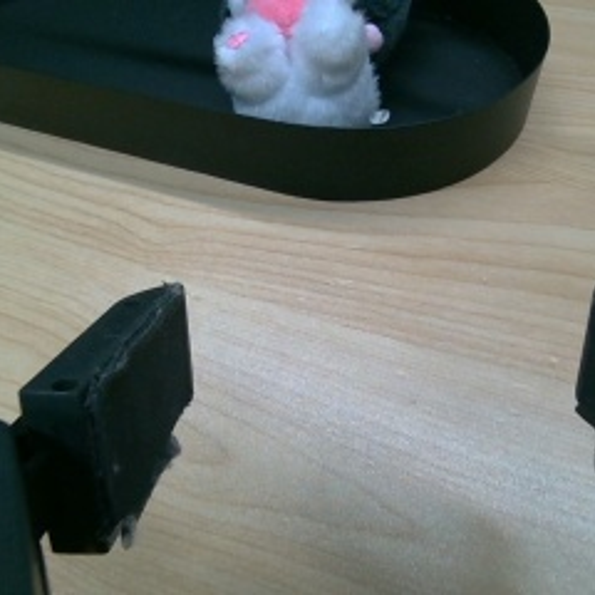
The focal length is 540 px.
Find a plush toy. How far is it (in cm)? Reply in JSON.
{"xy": [296, 45], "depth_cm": 16.8}
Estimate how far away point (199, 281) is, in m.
0.169
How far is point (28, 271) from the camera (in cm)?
17.3
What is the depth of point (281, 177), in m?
0.188
